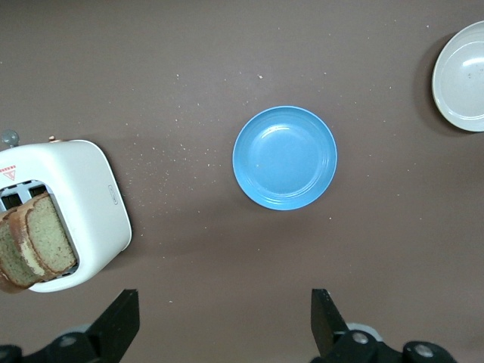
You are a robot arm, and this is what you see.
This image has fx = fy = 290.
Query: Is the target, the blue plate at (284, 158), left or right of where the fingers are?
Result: right
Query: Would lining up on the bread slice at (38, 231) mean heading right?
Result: no
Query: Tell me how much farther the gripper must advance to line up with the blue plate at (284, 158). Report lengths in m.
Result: 0.41 m
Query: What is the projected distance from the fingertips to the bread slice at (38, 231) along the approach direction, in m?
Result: 0.21 m
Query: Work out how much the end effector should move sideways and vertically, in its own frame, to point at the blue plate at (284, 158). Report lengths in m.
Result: right by 0.09 m and up by 0.08 m
